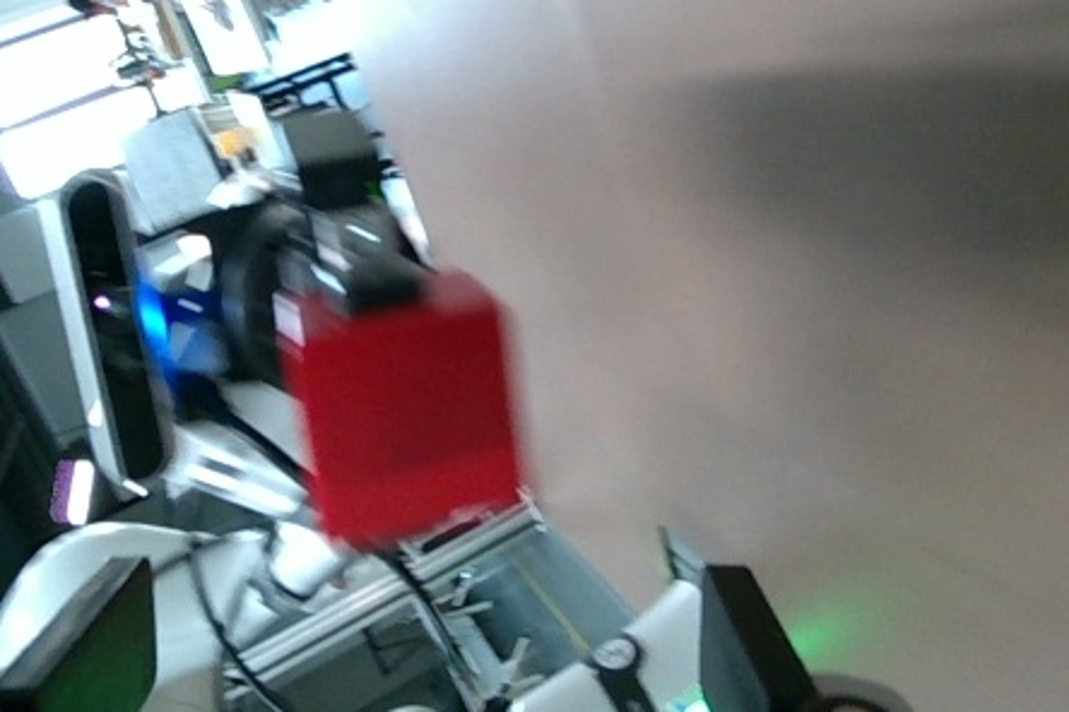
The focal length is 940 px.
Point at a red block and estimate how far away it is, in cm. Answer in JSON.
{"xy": [400, 388], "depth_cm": 28.1}
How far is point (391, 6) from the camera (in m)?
1.05
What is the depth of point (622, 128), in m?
0.68
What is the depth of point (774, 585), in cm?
77.9
